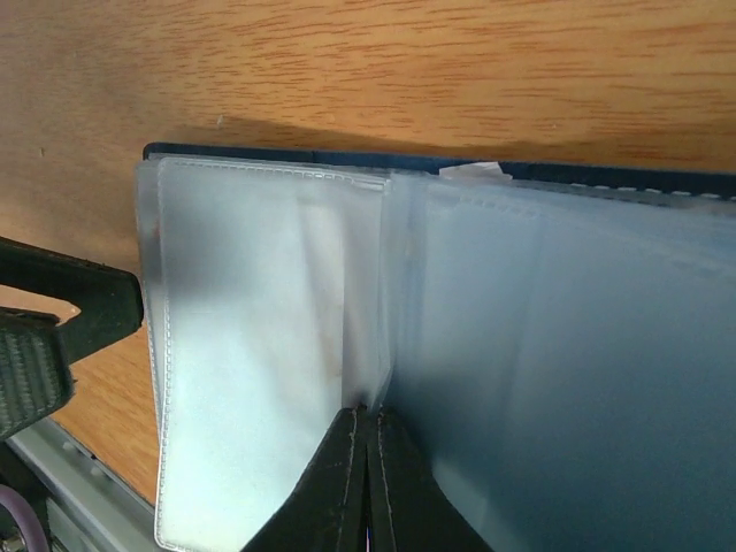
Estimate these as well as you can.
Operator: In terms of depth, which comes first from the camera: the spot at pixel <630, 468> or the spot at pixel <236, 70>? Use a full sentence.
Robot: From the camera's viewpoint, the closer of the spot at pixel <630, 468> and the spot at pixel <236, 70> is the spot at pixel <630, 468>.
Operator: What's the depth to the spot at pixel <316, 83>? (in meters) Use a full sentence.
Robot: The spot at pixel <316, 83> has a depth from the camera of 0.091 m.
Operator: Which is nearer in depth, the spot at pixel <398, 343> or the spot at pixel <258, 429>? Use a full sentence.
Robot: The nearer to the camera, of the spot at pixel <398, 343> and the spot at pixel <258, 429>, is the spot at pixel <398, 343>.
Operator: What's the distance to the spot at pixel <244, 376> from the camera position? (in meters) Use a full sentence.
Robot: Along the camera's viewing axis, the spot at pixel <244, 376> is 0.109 m out.
